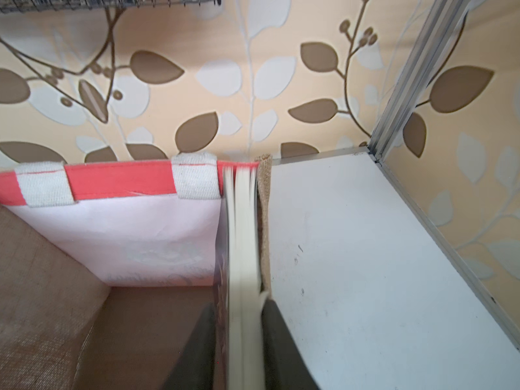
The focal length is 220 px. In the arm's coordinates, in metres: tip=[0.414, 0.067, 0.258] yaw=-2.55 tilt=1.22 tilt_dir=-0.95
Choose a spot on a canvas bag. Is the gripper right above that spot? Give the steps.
Canvas bag: at (24, 322)
Going straight down, the gripper lands at: (236, 315)
Gap right in the image ~ -0.199 m
Gap up in the image ~ 0.024 m (as if seen from straight overhead; perspective puts the point's pixel below the landing spot)
Image right, in the arm's axes = (cos(yaw), sin(yaw)) = (cos(-2.55), sin(-2.55)) = (-0.830, -0.558)
Image up, in the arm's axes = (-sin(yaw), cos(yaw)) = (0.558, -0.830)
Move = gap right * image right + gap up * image up = -0.199 * (-0.830, -0.558) + 0.024 * (0.558, -0.830) = (0.179, 0.091) m
Goal = tip + move = (0.414, 0.067) + (0.179, 0.091) = (0.593, 0.158) m
Length of the move = sqrt(0.179**2 + 0.091**2) = 0.201 m
Lined up (within 0.02 m)? 0.201 >= 0.02, so no
